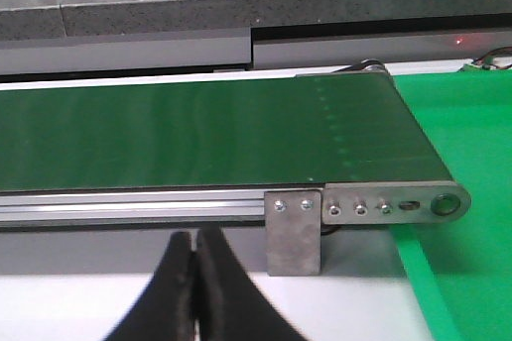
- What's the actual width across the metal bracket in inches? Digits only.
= 1.3
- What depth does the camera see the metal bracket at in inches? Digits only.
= 11.4
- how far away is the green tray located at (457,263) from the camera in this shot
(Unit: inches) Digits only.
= 12.0
